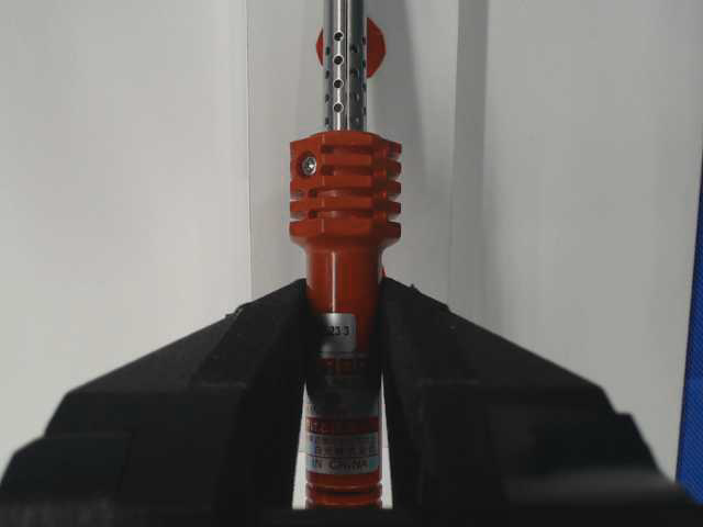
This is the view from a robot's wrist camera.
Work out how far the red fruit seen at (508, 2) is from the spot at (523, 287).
I can't see the red fruit here.
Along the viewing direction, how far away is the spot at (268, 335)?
10.6 cm, roughly.
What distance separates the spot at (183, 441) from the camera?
Close to 7.1 cm.
